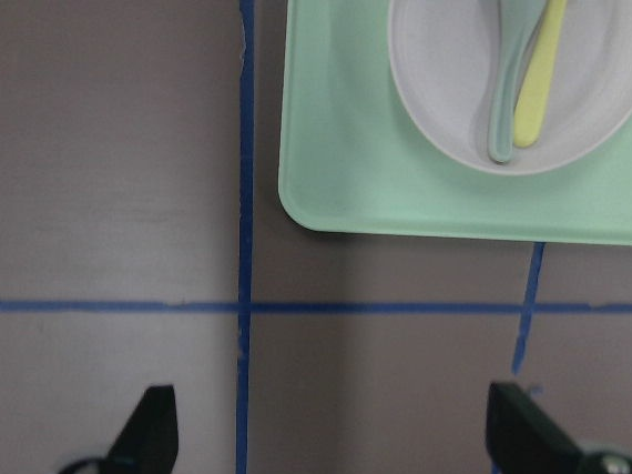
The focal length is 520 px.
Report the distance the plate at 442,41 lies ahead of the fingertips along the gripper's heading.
23.4 centimetres
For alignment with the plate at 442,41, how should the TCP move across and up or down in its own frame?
8.6 centimetres to the right, 14.7 centimetres up
